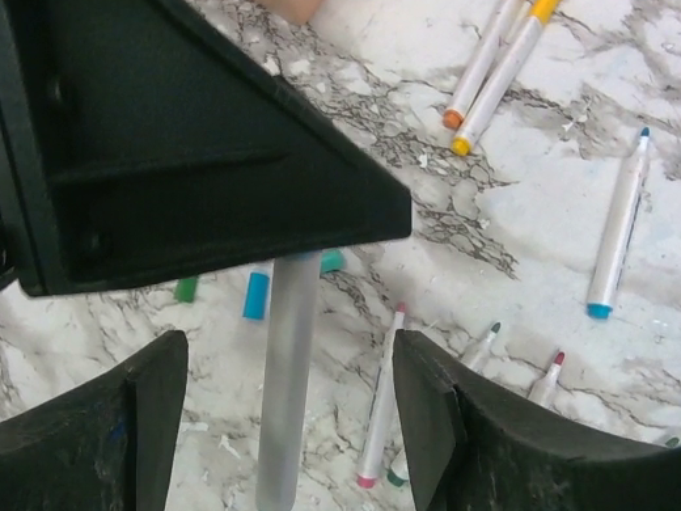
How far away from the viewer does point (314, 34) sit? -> approximately 36.6 cm
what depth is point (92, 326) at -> approximately 36.8 cm
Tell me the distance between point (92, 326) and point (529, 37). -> approximately 35.4 cm
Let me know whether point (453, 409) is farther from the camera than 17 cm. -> nope
